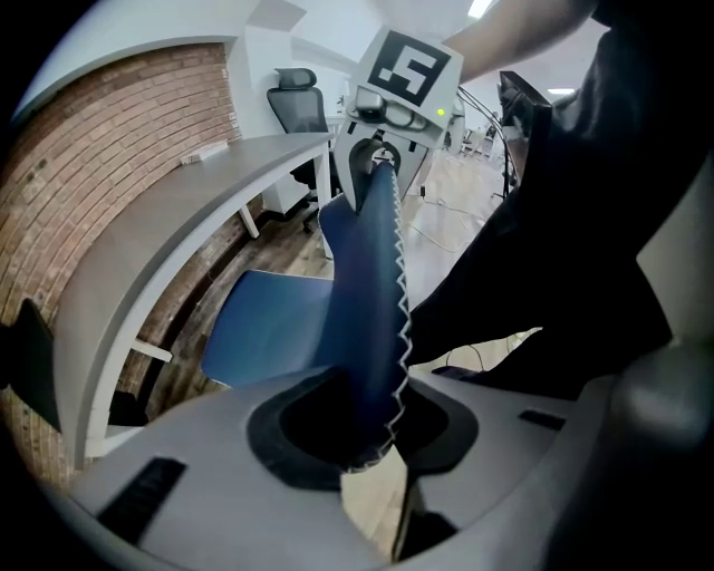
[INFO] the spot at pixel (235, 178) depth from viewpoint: 28.4 cm
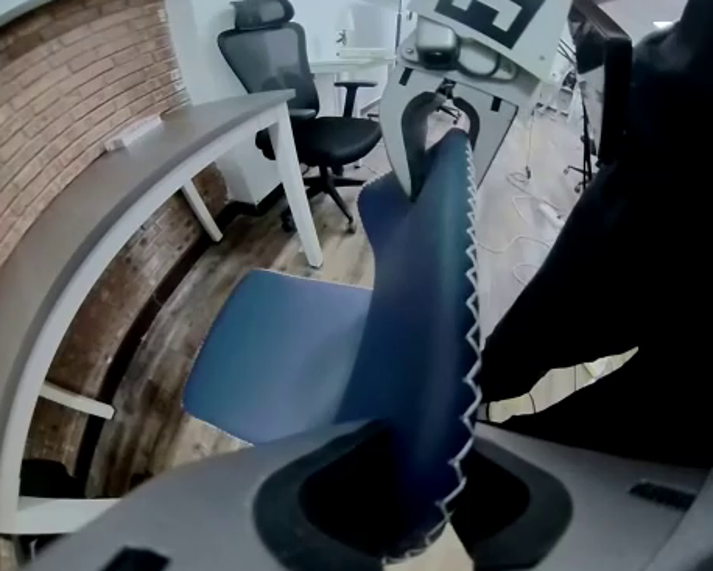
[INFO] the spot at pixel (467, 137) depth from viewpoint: 15.6 cm
